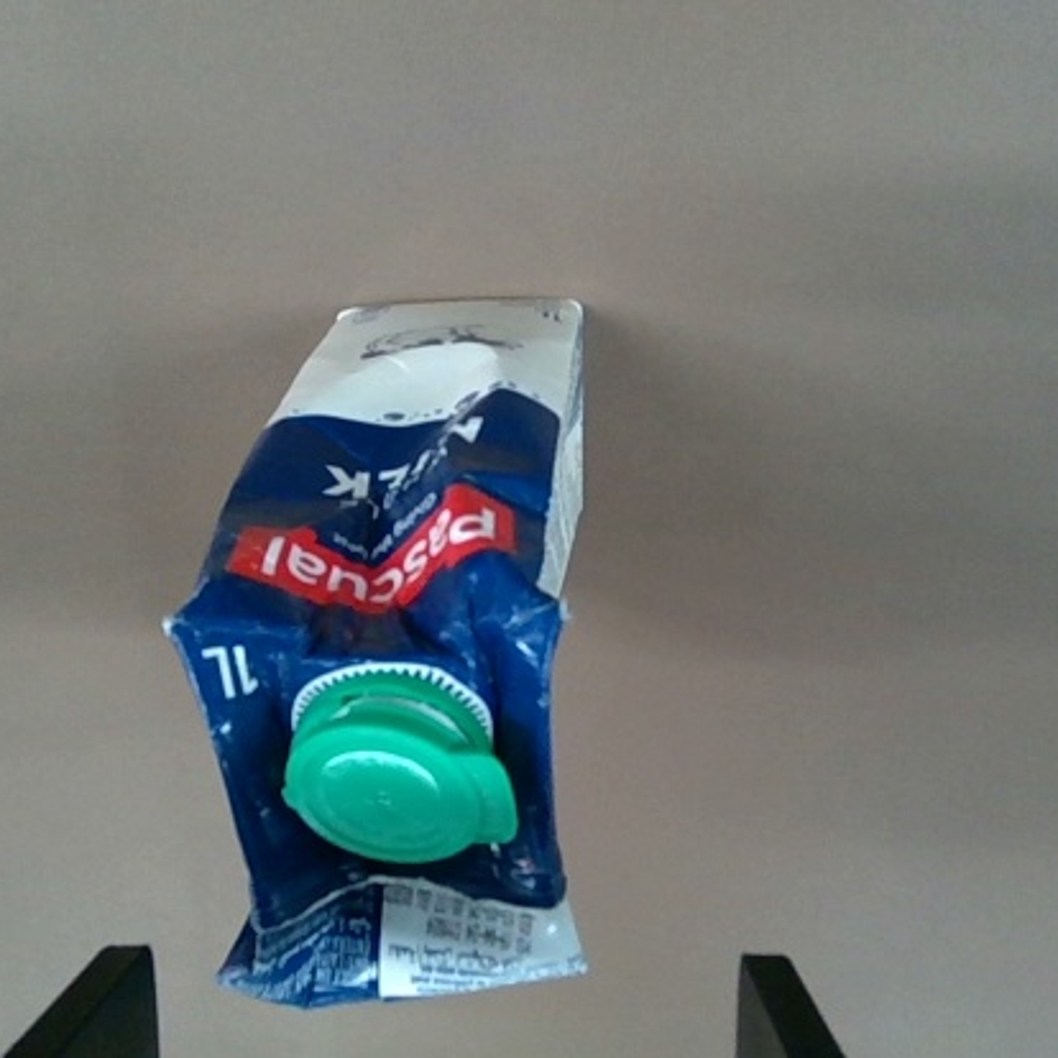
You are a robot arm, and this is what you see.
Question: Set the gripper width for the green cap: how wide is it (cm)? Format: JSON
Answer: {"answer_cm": 3.0}

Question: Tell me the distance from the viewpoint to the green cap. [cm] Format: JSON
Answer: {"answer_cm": 14.0}

